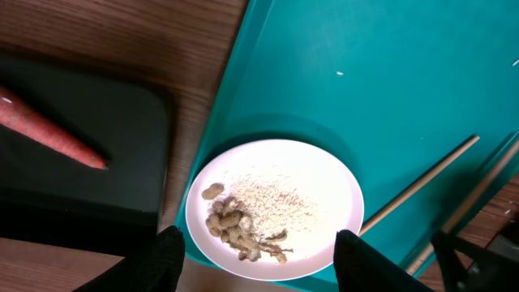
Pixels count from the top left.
Q: Someone who gets it right says the tapered orange carrot is on which side of the gripper in the camera view, right or left?
A: Left
Q: After spinning the image half a turn, is the teal tray located at [374, 79] on the right-hand side?
A: No
Q: To centre the tapered orange carrot in a zoomed-in view, which direction should the view window pan, right or left?
A: Left
